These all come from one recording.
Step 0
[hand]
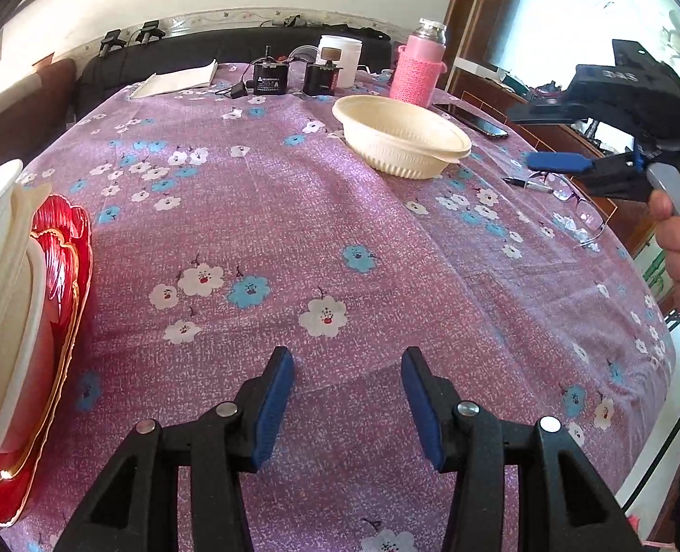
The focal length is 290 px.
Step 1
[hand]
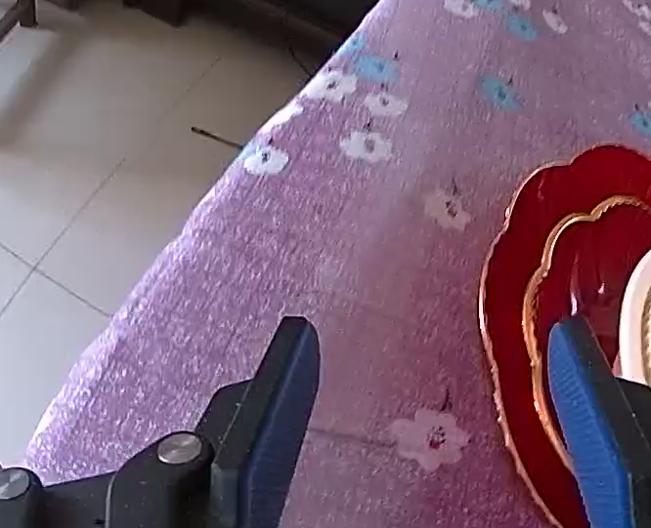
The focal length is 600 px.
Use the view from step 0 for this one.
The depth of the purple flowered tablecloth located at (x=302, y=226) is 19.1 centimeters.
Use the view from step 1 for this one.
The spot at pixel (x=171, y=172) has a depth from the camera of 114.5 centimeters.
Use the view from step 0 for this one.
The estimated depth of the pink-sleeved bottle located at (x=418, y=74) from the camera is 39.7 centimeters.
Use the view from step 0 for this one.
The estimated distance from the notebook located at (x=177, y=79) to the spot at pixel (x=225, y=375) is 64.9 centimeters.
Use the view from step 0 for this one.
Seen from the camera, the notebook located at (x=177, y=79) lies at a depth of 43.8 centimeters.
